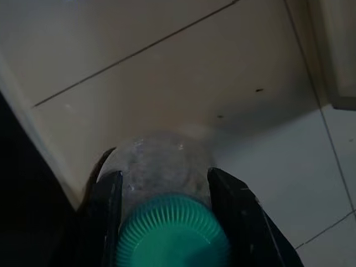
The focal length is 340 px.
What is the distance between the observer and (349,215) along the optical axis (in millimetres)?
890

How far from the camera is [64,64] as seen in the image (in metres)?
0.633

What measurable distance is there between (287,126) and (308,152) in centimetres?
8.2

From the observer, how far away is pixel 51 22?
61.5 centimetres

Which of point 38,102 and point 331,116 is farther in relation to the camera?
point 331,116

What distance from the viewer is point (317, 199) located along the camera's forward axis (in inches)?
33.67

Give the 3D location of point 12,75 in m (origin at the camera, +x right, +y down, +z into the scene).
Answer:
(-0.311, -0.109, 0.617)

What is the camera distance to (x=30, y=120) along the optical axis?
0.634 m

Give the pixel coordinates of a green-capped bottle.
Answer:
(171, 254)

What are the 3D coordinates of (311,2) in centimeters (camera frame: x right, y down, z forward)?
(26.4, -26.2, 71.9)

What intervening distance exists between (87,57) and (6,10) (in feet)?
0.532

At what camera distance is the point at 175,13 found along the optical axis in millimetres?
681

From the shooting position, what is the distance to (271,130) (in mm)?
809

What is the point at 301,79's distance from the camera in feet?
2.696

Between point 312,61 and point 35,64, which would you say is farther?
point 312,61

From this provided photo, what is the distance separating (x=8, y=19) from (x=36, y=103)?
0.515 ft

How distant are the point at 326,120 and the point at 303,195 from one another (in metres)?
0.187
